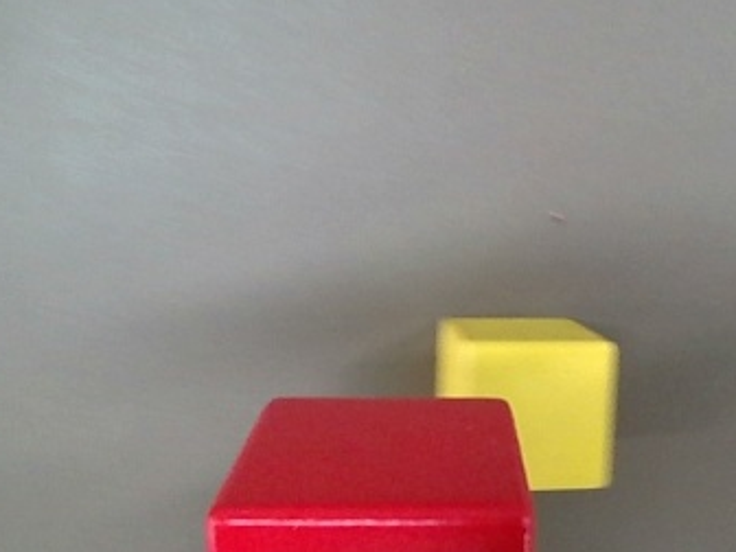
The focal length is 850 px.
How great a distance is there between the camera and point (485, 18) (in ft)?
0.982

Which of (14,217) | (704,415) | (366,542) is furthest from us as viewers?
(704,415)

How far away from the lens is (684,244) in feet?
1.025

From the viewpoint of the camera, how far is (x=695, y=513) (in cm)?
32.5

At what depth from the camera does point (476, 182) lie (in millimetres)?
306

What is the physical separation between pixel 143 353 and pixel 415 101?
0.430ft

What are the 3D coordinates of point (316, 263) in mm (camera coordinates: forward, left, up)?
(306, 18, 4)

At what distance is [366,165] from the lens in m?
0.303

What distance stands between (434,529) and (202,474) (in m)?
0.201

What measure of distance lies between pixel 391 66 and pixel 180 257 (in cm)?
9.9

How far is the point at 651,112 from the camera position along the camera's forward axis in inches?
12.05

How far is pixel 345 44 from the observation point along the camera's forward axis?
29.8 centimetres

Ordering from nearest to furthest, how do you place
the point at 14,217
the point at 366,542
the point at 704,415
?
1. the point at 366,542
2. the point at 14,217
3. the point at 704,415

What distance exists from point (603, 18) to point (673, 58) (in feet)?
0.098

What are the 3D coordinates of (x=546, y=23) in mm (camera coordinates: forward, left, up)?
(301, -64, 90)

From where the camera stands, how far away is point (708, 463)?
32.3 centimetres

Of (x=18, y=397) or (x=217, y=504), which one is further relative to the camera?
(x=18, y=397)

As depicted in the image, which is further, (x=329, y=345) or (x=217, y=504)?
(x=329, y=345)

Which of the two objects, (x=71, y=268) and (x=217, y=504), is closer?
(x=217, y=504)

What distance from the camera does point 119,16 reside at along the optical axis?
0.294 meters

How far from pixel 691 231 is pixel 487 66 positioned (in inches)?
3.86

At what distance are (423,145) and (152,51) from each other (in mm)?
97

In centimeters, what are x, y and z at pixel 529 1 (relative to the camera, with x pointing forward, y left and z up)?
(29.9, -5.7, 9.7)
